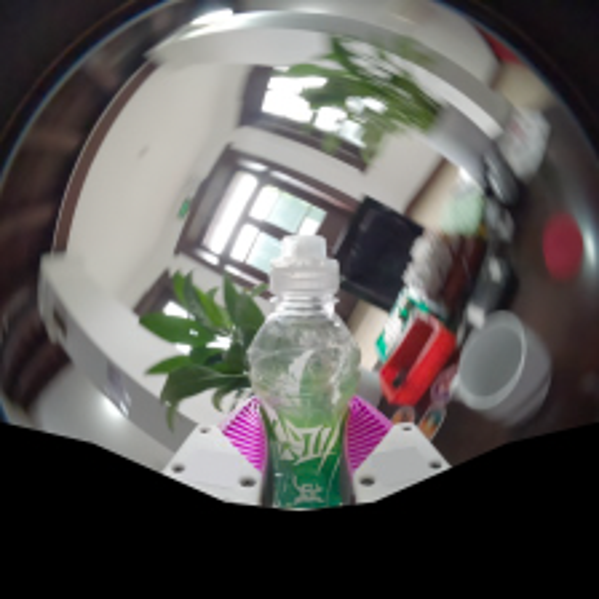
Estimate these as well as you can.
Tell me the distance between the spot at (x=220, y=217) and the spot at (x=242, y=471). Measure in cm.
Approximately 390 centimeters.
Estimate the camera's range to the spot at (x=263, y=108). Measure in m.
Approximately 2.57 meters.
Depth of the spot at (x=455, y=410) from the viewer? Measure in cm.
Approximately 24 centimeters.
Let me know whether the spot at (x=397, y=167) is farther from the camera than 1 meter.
Yes.
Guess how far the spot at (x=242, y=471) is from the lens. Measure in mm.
Approximately 63 millimeters.
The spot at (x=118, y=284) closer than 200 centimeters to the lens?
No.
